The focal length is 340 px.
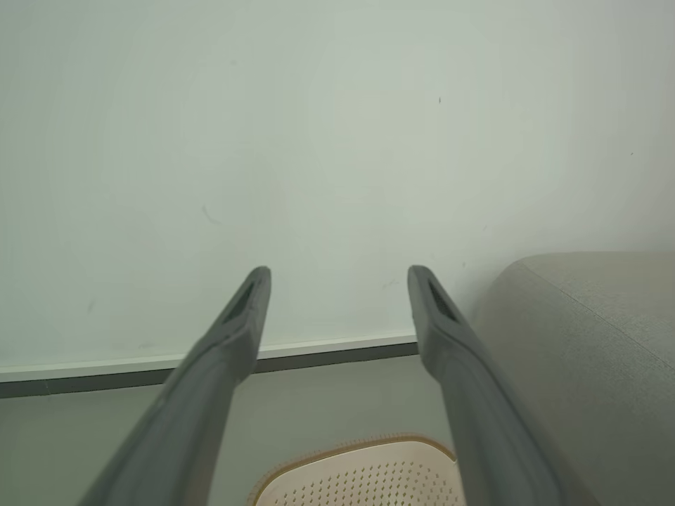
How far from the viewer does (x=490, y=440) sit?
57 mm

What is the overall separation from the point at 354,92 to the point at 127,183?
0.381m

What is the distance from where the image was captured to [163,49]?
468mm

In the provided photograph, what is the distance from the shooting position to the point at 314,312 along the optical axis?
0.701 m

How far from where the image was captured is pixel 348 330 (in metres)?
0.747

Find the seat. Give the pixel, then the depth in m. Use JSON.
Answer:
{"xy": [644, 366], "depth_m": 0.429}

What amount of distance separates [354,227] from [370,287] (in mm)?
142

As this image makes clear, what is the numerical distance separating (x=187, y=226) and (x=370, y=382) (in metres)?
0.491

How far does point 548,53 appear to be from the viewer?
62.8 centimetres

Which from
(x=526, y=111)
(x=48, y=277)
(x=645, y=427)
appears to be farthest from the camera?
(x=526, y=111)

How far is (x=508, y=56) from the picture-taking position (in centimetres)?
61.0

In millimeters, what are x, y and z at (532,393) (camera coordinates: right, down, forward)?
(333, 239, 564)

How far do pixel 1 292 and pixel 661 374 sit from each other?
95.8 cm

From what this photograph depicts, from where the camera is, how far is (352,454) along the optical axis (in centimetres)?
44.9

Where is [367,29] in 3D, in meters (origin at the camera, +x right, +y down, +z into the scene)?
(0.047, -0.344, 0.532)

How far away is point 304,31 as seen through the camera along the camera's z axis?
1.669 feet

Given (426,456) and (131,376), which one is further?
(131,376)

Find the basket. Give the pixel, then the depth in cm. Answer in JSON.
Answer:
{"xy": [363, 471], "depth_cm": 46.6}

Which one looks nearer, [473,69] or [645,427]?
[645,427]
